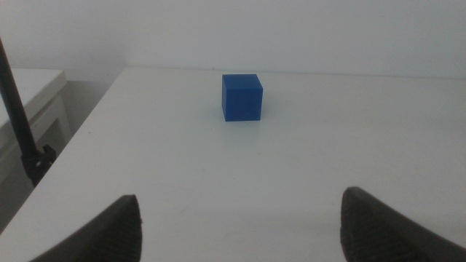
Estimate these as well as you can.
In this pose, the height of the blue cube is 6 centimetres.
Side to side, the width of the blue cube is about 5 centimetres.
